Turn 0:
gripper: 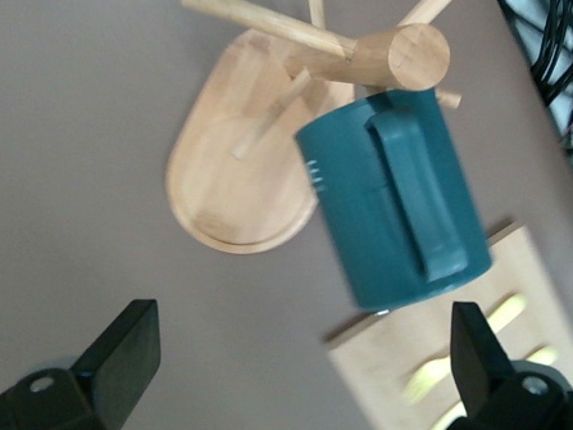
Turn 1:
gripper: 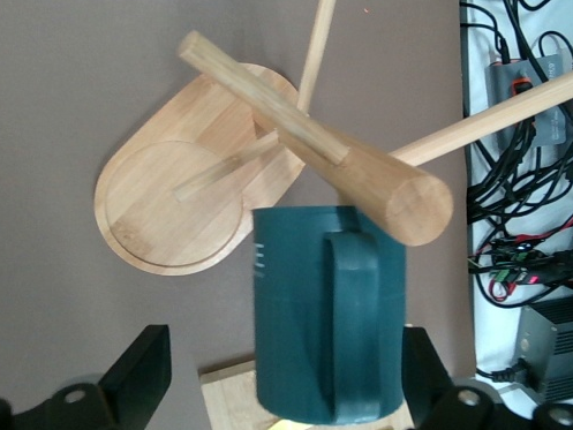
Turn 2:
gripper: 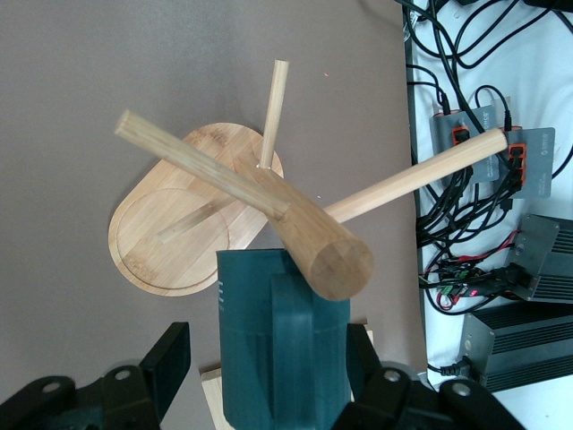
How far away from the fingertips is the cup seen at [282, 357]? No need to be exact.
2 cm
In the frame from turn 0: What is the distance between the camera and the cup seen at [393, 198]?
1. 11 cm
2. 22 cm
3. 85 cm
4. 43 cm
2
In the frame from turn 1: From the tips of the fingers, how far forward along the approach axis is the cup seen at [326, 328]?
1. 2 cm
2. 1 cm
1
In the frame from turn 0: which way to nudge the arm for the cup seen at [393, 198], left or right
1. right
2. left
1
